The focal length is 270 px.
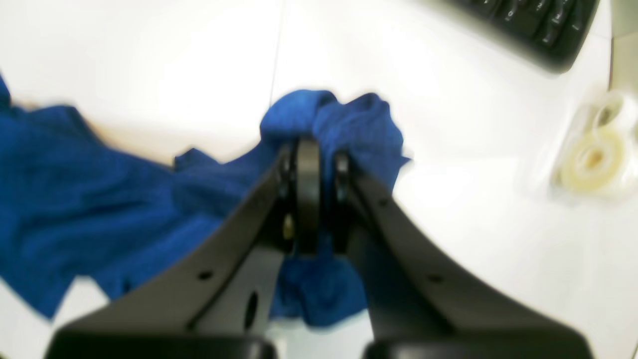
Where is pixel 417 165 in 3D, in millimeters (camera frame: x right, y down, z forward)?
(97, -14, 269)

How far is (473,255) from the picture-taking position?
275 mm

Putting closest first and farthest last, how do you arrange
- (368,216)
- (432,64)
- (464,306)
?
(464,306), (368,216), (432,64)

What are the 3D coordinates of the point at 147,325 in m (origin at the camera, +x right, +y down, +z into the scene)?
(-0.028, 0.024, 0.044)

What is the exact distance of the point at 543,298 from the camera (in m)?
0.28

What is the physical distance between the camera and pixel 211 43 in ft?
0.86

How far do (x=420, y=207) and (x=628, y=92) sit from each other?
21.5 centimetres

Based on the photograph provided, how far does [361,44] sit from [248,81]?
11.3 cm

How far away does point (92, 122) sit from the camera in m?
0.27

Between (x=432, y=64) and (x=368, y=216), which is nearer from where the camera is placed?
(x=368, y=216)

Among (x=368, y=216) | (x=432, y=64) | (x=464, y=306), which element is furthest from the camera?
(x=432, y=64)

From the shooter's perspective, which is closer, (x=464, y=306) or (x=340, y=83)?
(x=464, y=306)

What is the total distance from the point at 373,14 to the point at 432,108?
105 millimetres

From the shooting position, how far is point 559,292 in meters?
0.28

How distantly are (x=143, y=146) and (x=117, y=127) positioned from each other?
0.103 feet

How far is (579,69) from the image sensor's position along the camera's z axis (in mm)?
258

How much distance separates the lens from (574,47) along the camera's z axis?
24.2cm

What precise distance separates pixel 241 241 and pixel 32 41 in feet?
1.19

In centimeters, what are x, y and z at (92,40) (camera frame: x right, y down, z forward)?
(-22.2, -13.6, 26.3)

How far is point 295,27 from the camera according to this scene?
25.9cm

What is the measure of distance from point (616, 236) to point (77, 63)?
567mm

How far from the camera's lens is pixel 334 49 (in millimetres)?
260
